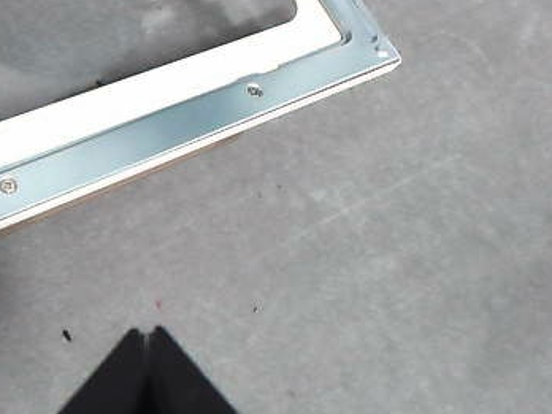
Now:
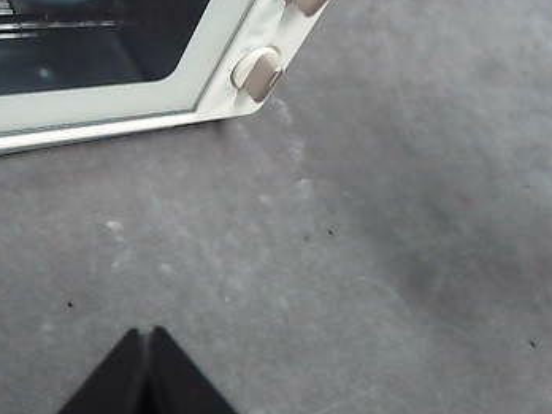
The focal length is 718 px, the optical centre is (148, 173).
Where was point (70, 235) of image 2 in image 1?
[93, 0]
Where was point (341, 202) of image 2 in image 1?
out of view
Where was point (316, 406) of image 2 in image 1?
[384, 183]
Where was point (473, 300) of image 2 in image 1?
out of view
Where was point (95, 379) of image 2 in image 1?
on the gripper
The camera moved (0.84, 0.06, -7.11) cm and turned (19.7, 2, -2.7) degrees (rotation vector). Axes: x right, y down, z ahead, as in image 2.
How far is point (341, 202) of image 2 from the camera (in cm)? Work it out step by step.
In image 1: out of view, so can't triangulate
Estimated depth ~ 56.7 cm
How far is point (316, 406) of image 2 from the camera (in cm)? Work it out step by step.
In image 1: (384, 183)
Lens distortion: small
Without the rotation = (384, 183) rotated by (-19.7, -2, 2.7) degrees = (365, 451)
Shift in x = 365 - 316 = 49 px
Pixels from centre = 365 - 148 = 217 px
Depth = (focal length * move right - pixels from centre * move ahead) / shift = (718 * 0.84 - 217 * (-7.11)) / 49 = (603.12 - (-1542.87)) / 49 = 2145.99 / 49 = 43.8 cm
